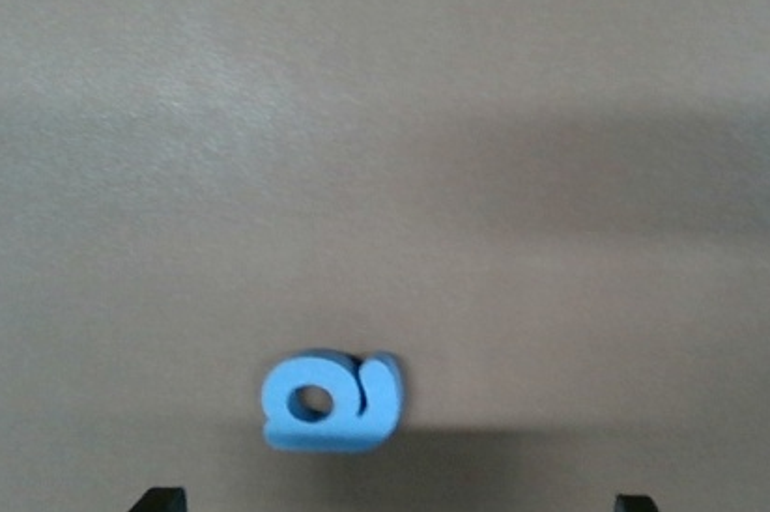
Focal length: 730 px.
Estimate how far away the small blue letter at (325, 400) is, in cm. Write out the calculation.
Actual size: about 3.5 cm
Endpoints: (262, 400), (402, 400)
Apparent size = 402 - 262 = 140 px
Depth = focal length * actual size / apparent size = 730 * 3.5 / 140 = 18.2 cm
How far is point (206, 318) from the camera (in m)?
0.185
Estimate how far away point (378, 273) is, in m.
0.180
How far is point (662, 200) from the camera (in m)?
0.173
